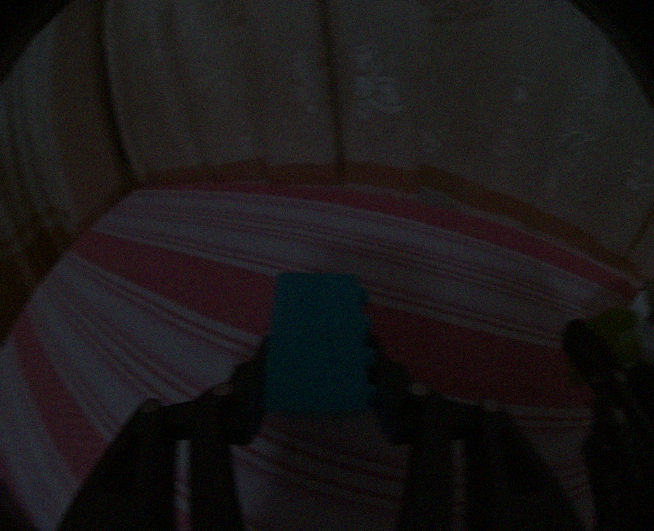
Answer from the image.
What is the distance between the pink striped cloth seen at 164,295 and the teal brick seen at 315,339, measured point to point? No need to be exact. roughly 15 cm
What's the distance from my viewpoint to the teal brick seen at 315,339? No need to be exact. roughly 9 cm
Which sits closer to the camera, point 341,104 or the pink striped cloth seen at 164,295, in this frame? the pink striped cloth seen at 164,295
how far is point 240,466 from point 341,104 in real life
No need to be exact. roughly 30 cm
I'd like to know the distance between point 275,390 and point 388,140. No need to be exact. roughly 25 cm
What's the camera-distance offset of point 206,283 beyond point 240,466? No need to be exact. roughly 9 cm
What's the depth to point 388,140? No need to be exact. roughly 22 cm
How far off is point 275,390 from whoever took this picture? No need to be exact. roughly 8 cm
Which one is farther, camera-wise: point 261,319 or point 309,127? point 309,127
